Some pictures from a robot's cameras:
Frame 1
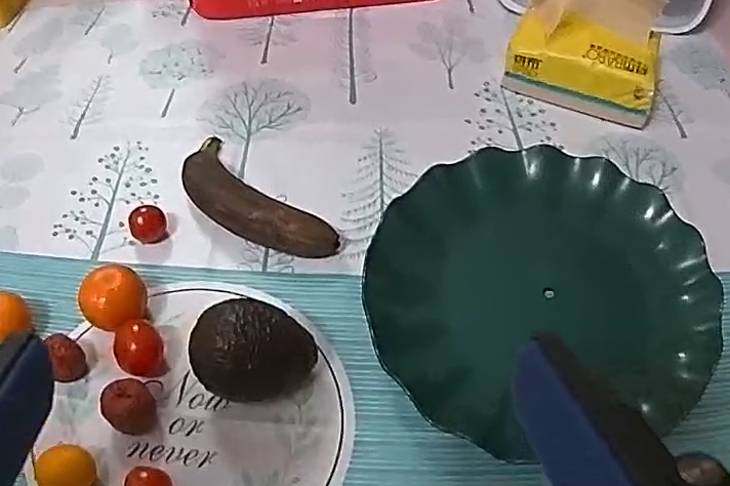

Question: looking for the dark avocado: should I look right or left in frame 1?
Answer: left

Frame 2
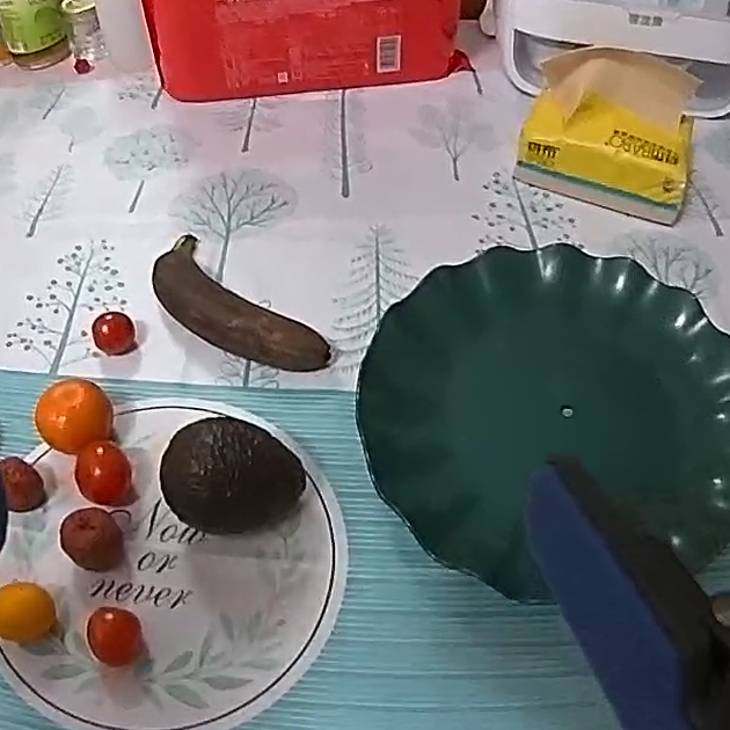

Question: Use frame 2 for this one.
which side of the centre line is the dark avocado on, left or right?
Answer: left

